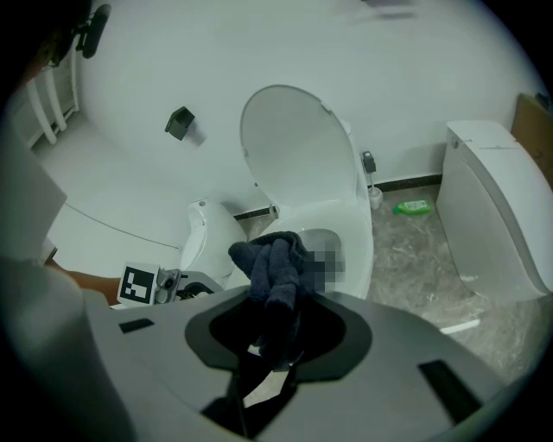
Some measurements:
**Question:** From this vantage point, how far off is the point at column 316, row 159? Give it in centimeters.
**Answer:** 37.5

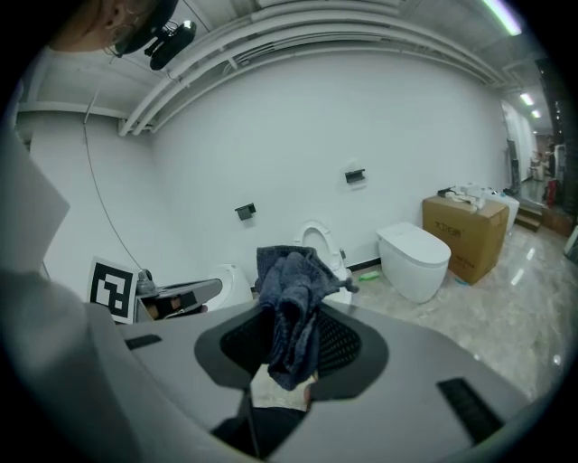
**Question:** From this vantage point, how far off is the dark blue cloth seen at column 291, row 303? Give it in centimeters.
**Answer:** 8.3

